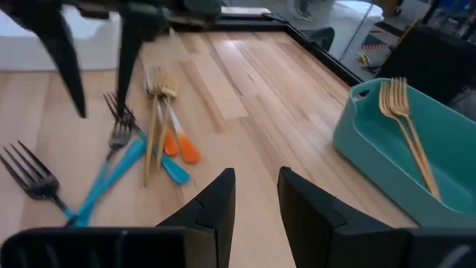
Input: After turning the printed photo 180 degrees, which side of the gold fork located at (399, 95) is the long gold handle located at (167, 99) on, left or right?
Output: right
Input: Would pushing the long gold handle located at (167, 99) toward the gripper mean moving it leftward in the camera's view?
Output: no
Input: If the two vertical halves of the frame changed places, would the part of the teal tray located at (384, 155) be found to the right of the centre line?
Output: no
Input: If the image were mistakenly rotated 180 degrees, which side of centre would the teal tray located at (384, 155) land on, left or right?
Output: left
